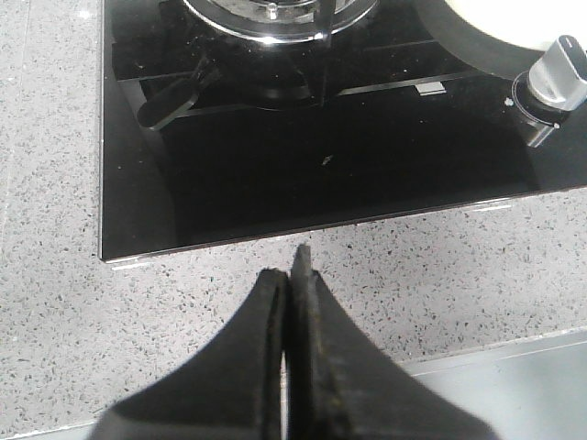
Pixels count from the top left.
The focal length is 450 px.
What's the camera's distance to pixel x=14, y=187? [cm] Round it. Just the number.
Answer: 29
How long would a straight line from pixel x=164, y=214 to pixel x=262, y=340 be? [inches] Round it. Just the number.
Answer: 8
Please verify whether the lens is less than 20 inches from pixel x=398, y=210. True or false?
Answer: true
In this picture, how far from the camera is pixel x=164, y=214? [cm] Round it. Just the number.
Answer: 28
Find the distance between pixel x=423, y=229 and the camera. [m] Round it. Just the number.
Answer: 0.28
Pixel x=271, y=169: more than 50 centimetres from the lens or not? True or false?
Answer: false
